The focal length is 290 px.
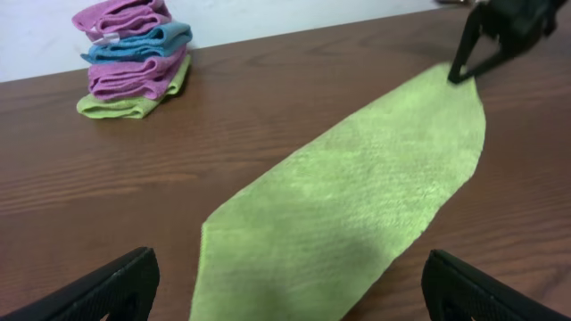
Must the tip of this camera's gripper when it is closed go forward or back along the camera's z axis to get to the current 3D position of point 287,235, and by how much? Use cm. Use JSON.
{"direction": "forward", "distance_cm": 14.6}

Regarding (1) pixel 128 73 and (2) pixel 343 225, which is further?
(1) pixel 128 73

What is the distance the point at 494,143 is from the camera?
1.041 ft

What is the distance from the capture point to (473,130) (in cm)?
32.3

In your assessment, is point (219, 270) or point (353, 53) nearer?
point (219, 270)

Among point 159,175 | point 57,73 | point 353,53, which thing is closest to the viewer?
point 159,175

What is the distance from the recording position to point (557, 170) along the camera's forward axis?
28.3 cm

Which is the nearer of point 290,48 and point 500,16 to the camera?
point 500,16

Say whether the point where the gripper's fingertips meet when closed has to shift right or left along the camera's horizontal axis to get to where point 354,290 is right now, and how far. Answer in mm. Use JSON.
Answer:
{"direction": "right", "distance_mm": 50}

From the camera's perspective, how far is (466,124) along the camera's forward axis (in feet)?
1.08

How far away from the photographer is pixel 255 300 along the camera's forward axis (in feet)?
0.68

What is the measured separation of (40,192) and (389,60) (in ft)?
1.67

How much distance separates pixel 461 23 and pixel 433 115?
341mm

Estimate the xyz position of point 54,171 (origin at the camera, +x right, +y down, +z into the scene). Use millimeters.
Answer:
(-279, 13, 343)

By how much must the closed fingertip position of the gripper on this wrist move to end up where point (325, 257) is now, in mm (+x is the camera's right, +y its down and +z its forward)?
(30, 41, 131)

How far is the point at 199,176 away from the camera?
31.9 cm

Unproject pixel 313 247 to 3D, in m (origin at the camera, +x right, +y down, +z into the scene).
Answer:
(0.021, 0.069, 0.232)

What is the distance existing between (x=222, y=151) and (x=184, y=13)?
350 millimetres

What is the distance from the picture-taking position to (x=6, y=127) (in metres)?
0.42

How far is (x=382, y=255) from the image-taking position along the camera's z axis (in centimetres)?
22.6

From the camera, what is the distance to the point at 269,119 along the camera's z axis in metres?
0.38

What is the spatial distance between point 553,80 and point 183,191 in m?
0.50

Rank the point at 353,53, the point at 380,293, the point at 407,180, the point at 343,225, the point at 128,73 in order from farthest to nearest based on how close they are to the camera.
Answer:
the point at 353,53, the point at 128,73, the point at 407,180, the point at 343,225, the point at 380,293

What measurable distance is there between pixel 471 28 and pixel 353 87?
0.505 ft

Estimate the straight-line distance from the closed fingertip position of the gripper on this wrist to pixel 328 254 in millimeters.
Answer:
142

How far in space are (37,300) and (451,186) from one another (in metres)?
0.38

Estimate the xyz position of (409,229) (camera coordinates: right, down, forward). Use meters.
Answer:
(0.101, 0.057, 0.239)
